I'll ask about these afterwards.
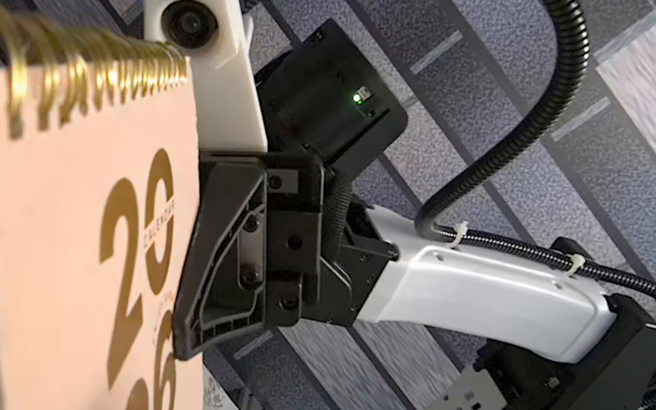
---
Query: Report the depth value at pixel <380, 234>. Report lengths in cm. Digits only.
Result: 37.1
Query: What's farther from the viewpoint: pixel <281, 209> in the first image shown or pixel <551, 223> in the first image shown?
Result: pixel <551, 223> in the first image shown
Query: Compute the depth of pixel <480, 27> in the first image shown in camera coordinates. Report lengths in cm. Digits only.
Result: 78.8
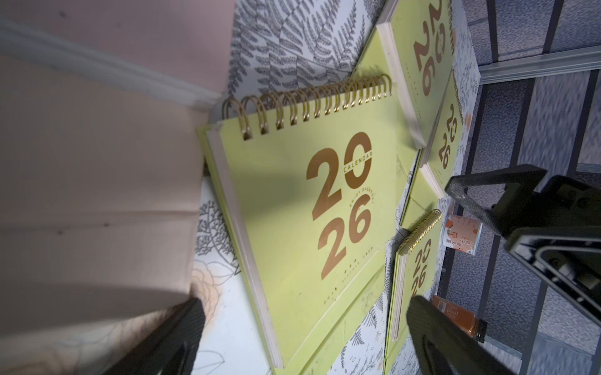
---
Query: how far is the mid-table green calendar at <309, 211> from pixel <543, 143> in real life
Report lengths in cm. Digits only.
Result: 67.5
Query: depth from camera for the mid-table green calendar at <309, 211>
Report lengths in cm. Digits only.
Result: 12.2
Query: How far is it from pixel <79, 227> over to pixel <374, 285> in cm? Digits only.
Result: 23.6
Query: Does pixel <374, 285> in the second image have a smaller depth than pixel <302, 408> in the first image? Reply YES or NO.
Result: YES.
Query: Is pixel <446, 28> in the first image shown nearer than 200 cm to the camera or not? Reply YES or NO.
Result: YES.
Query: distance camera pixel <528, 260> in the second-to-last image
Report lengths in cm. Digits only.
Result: 44.5
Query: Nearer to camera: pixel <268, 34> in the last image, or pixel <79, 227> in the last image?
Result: pixel <79, 227> in the last image
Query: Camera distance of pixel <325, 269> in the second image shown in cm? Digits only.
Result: 14.5
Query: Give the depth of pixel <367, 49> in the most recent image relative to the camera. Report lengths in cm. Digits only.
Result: 15.3
